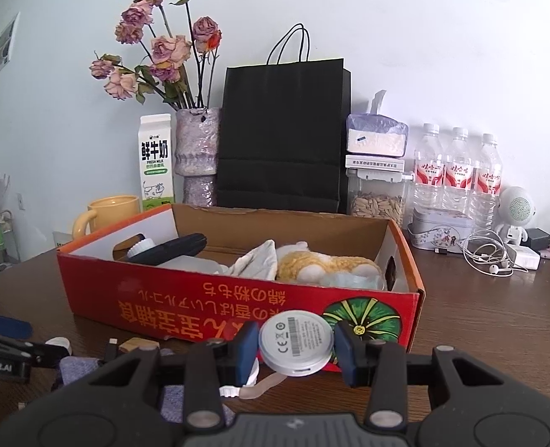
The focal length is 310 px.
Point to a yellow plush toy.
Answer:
[329, 267]

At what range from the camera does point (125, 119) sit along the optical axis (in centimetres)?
85.5

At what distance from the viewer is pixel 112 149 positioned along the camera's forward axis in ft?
2.96

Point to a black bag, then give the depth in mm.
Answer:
(283, 137), 578 mm

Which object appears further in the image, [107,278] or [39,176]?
[39,176]

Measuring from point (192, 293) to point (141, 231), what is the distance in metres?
0.22

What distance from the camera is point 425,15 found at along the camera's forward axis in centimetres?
50.5

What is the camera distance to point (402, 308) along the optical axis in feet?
0.59

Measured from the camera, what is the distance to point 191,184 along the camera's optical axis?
0.68 meters

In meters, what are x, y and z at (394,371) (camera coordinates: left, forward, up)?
(-0.031, 0.071, -0.039)

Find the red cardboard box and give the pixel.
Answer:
(212, 300)

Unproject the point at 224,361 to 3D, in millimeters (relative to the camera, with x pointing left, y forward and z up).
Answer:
(16, 88, -42)

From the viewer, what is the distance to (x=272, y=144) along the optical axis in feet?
1.93

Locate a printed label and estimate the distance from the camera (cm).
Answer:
(297, 344), 12.9 cm

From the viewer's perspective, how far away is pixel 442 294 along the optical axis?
333 mm

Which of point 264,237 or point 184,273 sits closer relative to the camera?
point 184,273

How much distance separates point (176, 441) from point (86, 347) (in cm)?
24.5

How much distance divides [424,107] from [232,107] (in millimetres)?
396

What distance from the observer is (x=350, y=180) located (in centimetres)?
56.0

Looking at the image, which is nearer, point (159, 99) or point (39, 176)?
point (159, 99)

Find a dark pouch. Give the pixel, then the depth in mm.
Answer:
(171, 248), 335 mm

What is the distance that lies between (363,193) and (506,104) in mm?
389
